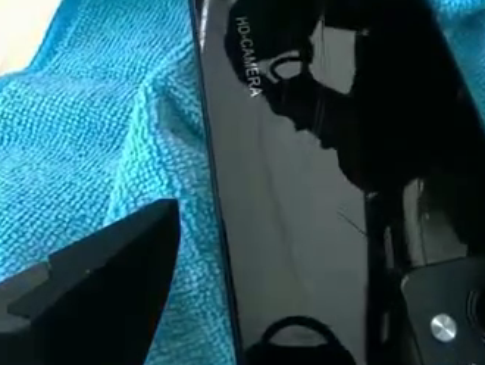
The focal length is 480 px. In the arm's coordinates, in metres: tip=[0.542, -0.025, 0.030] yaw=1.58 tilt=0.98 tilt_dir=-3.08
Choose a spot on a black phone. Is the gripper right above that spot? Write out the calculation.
Black phone: pixel (319, 133)
Where the gripper would land: (337, 220)
Error right in the image ≈ -0.004 m
Error up in the image ≈ 0.023 m
Image right, in the arm's axes = (cos(yaw), sin(yaw)) = (cos(1.58), sin(1.58)) = (-0.009, 1.000)
Image up, in the arm's axes = (-sin(yaw), cos(yaw)) = (-1.000, -0.009)
Move = error right · image right + error up · image up = -0.004 · (-0.009, 1.000) + 0.023 · (-1.000, -0.009) = (-0.023, -0.004) m
Goal = tip + move = (0.542, -0.025) + (-0.023, -0.004) = (0.519, -0.029) m
Length of the move = √((-0.023)² + (-0.004)²) = 0.023 m
Lined up (within 0.02 m)? 0.023 ≥ 0.02, so no
